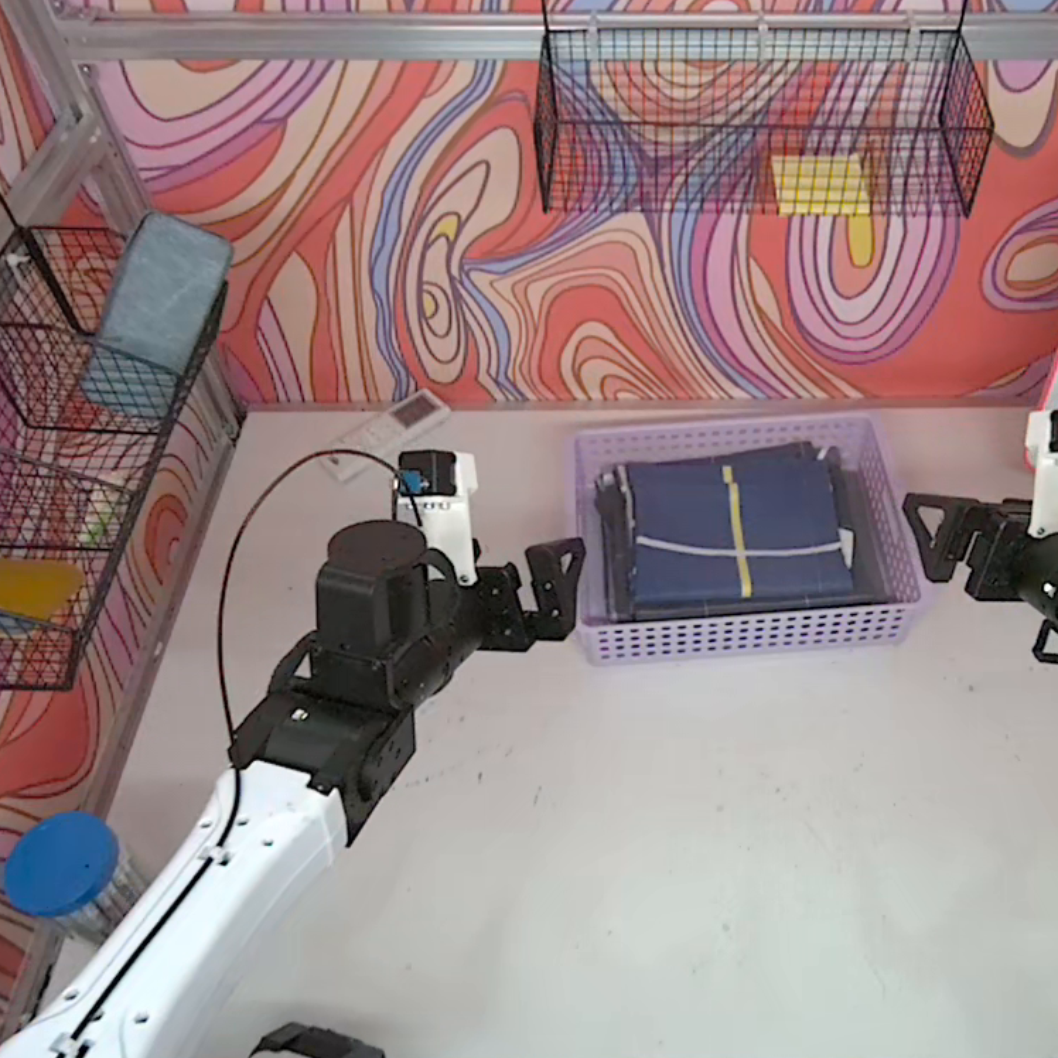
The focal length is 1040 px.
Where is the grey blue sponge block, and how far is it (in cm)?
(170, 279), 82.2 cm
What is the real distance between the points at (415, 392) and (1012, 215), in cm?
70.1
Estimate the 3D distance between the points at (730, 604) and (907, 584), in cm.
17.3
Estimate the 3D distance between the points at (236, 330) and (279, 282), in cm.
9.3
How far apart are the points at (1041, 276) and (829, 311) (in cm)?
23.4
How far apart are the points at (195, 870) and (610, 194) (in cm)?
76.5
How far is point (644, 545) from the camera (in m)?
1.011
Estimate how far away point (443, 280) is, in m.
1.137
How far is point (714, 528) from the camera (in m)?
1.054
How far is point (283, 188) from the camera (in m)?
1.045
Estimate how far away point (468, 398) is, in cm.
123.5
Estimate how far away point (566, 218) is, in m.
1.085
